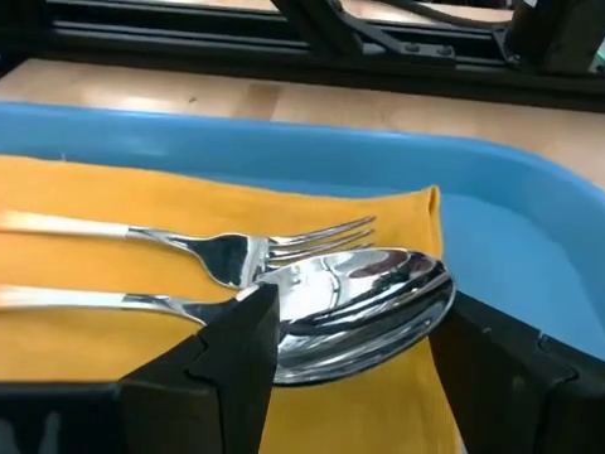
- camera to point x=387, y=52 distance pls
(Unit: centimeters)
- Approximately 25.7 centimetres
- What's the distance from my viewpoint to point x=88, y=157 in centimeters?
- Approximately 20.1 centimetres
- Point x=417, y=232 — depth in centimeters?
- Approximately 15.8 centimetres
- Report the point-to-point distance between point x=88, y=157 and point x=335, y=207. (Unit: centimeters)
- Approximately 12.5 centimetres
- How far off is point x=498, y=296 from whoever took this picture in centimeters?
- Approximately 15.7 centimetres
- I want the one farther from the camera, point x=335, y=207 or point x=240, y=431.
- Point x=335, y=207
